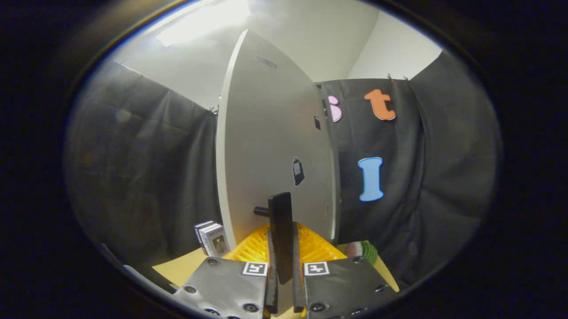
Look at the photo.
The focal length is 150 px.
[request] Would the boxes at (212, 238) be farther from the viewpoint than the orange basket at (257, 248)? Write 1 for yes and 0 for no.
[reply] 1
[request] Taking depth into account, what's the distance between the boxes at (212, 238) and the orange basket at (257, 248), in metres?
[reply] 0.779 m
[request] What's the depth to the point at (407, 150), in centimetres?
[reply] 63.8 cm
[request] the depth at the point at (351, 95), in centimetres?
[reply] 81.5 cm
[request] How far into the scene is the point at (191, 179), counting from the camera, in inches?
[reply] 32.8 in
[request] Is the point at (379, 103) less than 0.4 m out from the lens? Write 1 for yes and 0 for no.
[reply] 0
